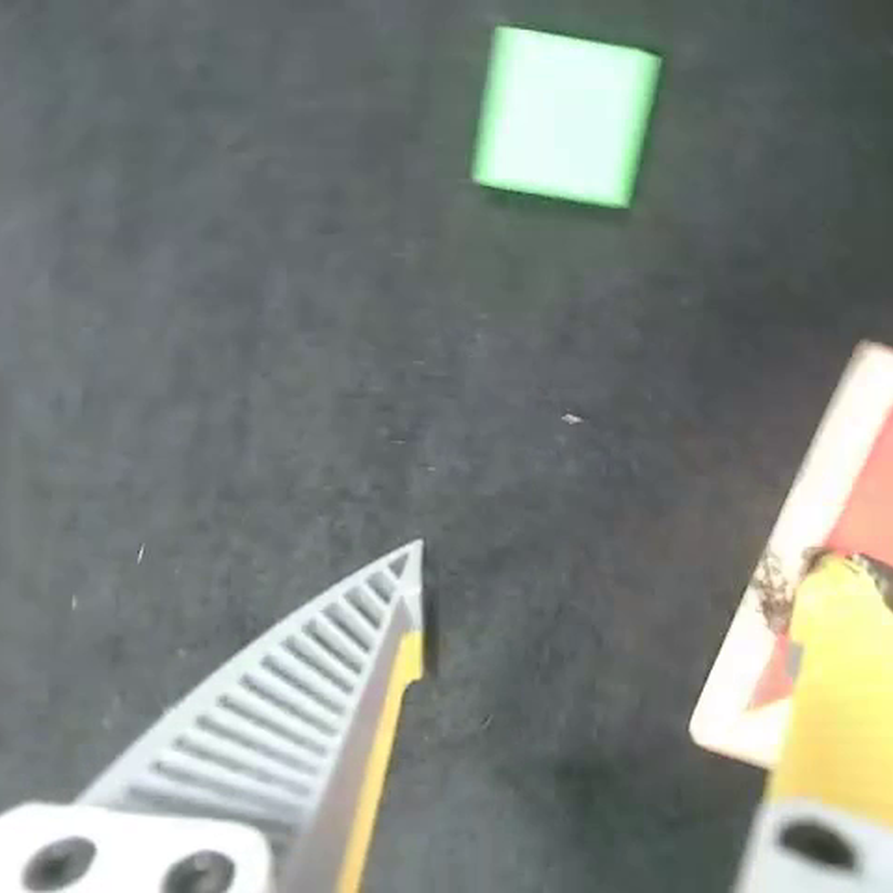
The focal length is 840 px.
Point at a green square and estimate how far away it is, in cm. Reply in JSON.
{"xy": [568, 116], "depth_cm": 19.4}
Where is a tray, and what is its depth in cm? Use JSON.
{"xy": [774, 635], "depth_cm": 23.3}
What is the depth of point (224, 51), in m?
0.20
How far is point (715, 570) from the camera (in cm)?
23.0
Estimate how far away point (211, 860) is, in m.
0.07
